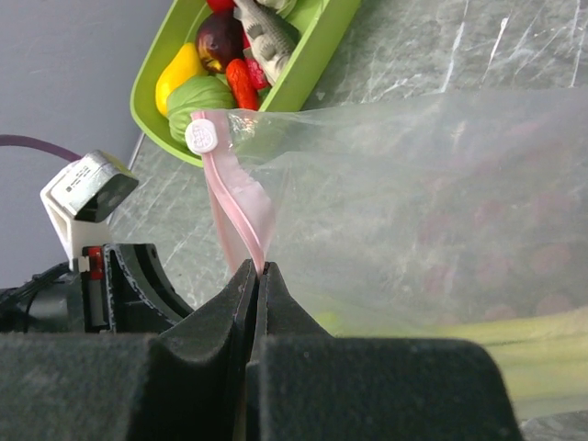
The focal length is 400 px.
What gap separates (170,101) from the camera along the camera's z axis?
525 mm

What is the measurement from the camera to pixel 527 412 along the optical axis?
12.75 inches

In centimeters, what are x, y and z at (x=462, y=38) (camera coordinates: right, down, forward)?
(17.6, -19.1, 42.3)

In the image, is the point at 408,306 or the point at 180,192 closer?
the point at 408,306

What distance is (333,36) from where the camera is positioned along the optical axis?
0.48 m

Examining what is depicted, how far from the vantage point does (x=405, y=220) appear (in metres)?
0.40

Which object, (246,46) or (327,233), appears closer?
(327,233)

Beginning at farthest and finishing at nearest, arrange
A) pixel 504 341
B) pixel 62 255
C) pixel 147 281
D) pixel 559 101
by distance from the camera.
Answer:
pixel 62 255
pixel 559 101
pixel 504 341
pixel 147 281

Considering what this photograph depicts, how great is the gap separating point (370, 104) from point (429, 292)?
0.719 feet

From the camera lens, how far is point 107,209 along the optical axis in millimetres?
263

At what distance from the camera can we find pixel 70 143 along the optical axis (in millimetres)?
652

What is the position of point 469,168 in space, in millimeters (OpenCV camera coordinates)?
(164, -49, 382)

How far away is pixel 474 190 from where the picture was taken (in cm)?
37.6

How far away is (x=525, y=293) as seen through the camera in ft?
1.10

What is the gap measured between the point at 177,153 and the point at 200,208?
97mm

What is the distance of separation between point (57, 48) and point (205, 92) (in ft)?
0.94

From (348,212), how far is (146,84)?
388mm

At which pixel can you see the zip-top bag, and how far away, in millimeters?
(448, 184), 387 millimeters
